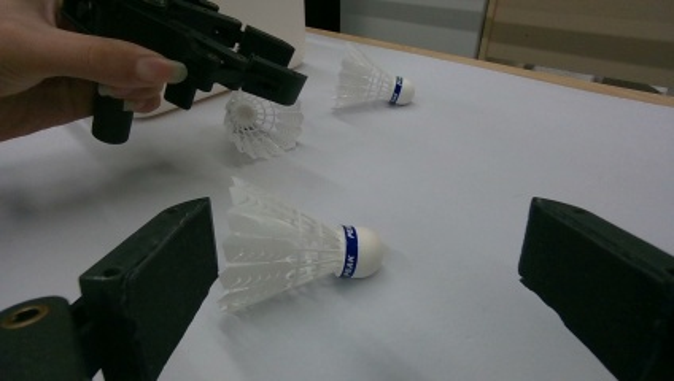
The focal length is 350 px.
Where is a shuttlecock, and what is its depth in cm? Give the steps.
Pixel: (261, 123)
Opposite edges: (224, 121), (299, 135)
Size in pixels = √((299 - 224)² + (135 - 121)²) = 76 px
True size ≈ 6.2 cm
Distance = focal length · true size / size in pixels = 350 · 6.2 / 76 = 28.6 cm
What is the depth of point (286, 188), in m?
0.24
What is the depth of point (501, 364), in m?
0.14
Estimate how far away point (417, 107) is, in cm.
34.3
